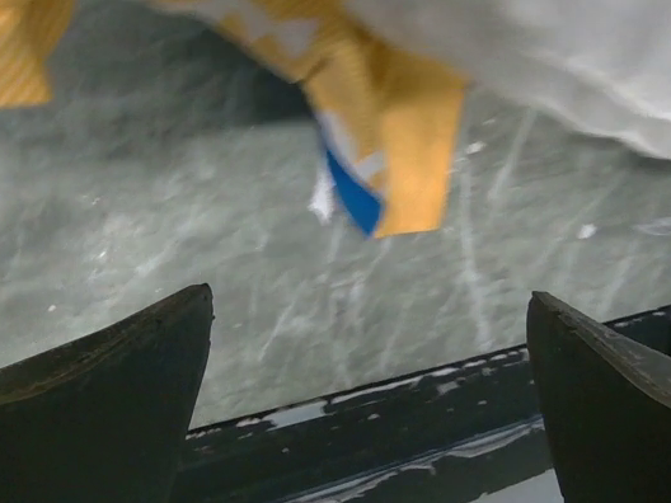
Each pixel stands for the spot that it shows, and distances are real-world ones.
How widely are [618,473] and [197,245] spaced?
20.8 centimetres

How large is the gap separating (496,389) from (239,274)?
19.2cm

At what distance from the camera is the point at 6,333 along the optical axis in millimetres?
247

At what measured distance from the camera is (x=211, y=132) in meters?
0.242

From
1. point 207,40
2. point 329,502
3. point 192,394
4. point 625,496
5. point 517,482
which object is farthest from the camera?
point 517,482

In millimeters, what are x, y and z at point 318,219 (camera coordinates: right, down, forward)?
(-8, -16, 273)

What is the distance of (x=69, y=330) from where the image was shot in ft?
0.837

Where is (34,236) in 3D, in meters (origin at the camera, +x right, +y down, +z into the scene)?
(-0.122, -0.006, 0.236)

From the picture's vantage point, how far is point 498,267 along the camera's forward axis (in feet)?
1.054

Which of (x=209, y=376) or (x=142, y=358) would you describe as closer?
(x=142, y=358)

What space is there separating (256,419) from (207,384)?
0.037m

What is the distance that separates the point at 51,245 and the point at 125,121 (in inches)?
2.39

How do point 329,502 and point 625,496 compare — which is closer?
point 625,496

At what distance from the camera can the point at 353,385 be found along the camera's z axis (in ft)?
1.043

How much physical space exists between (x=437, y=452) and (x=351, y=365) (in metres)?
0.098

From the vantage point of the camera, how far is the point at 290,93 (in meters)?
0.246

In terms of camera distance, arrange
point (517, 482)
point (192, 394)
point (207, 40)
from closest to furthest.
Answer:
point (192, 394) → point (207, 40) → point (517, 482)

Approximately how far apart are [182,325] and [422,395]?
23.6cm

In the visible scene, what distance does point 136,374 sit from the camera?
4.27 inches

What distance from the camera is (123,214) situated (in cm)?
24.4

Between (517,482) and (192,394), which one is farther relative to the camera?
(517,482)

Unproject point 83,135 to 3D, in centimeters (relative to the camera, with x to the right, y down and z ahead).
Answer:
(-10.0, -4.7, 22.7)

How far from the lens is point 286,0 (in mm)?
153
